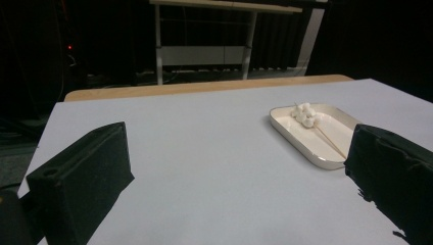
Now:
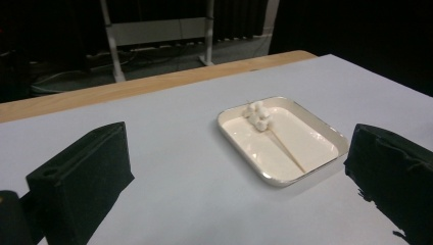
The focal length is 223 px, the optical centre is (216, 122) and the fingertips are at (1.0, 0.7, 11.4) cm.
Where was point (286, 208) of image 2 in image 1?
[333, 185]
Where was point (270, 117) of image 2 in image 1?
[316, 116]
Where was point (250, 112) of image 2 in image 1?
[298, 112]
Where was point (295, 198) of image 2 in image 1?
[341, 179]
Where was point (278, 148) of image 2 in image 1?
[323, 141]
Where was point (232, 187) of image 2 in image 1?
[284, 163]
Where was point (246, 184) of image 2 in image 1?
[296, 163]
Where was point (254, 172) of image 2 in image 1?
[303, 155]
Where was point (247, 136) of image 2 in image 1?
[296, 130]
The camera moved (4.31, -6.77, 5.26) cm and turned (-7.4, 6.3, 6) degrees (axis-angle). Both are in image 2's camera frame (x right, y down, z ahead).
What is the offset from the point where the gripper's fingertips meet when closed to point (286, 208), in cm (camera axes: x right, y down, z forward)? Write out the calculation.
Same point in image 1: (333, 185)
Lens distortion: small
With the camera's turn undone = (333, 185) rotated by (7.4, -6.3, -6) degrees = (305, 142)
Disparity in y = 142 - 208 = -66 px
Pixels from centre = 142 - 122 = 20 px
Depth = (focal length · move down - pixels from centre · move ahead) / disparity = (223 · (-6.77) - 20 · 5.26) / (-66) = (-1509.71 - 105.2) / (-66) = -1614.91 / (-66) = 24.5 cm
Right of the camera = (x - centre x) · depth / focal length = (286 - 216) · 24.5 / 223 = 7.7 cm
Down from the camera = (y - centre y) · depth / focal length = (208 - 122) · 24.5 / 223 = 9.4 cm
Offset = (right, down, depth) - fingertips = (7.7, 9.4, 24.5) - (1.0, 0.7, 11.4) = (6.7, 8.7, 13.1) cm
Is that point where the fingertips would close? no
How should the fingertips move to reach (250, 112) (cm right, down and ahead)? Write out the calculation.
Same point in image 1: (298, 112)
Lens distortion: small
With the camera's turn undone = (298, 112) rotated by (7.4, -6.3, -6) degrees = (269, 76)
Disparity in y = 76 - 112 = -36 px
Pixels from centre = 76 - 122 = -46 px
Depth = (focal length · move down - pixels from centre · move ahead) / disparity = (223 · (-6.77) - (-46) · 5.26) / (-36) = (-1509.71 - (-241.96)) / (-36) = -1267.75 / (-36) = 35.2 cm
Right of the camera = (x - centre x) · depth / focal length = (250 - 216) · 35.2 / 223 = 5.4 cm
Down from the camera = (y - centre y) · depth / focal length = (112 - 122) · 35.2 / 223 = -1.6 cm
Offset = (right, down, depth) - fingertips = (5.4, -1.6, 35.2) - (1.0, 0.7, 11.4) = (4.4, -2.3, 23.8) cm
Is that point where the fingertips would close? no
